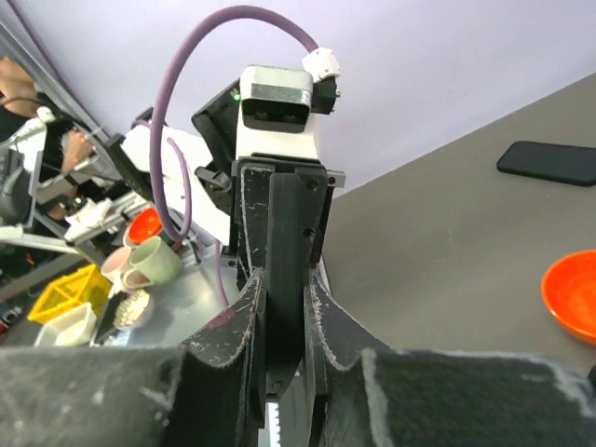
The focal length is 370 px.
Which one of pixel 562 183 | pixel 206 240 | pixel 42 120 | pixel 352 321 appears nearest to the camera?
pixel 352 321

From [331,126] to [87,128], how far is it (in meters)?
0.480

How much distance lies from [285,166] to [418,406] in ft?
0.709

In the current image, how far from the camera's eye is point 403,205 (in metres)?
0.696

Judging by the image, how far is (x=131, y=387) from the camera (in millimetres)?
32

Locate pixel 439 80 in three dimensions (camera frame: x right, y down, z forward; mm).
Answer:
(285, -295, 731)

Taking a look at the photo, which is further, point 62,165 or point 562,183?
point 62,165

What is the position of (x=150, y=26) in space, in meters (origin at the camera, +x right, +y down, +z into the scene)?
(-0.253, -0.344, 0.621)

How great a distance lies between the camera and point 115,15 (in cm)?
60.6

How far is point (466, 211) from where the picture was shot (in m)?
0.612

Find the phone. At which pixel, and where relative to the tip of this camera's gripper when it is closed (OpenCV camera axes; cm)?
[551, 162], offset (41.7, -12.4, 43.8)

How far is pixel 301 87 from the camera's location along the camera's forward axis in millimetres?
214

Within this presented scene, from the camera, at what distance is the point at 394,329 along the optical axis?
1.720ft

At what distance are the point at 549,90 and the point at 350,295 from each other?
621 millimetres

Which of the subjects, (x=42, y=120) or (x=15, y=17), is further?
(x=42, y=120)

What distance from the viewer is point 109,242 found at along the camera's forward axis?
1.423m

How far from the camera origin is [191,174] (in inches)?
16.61

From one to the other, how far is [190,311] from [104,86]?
468mm
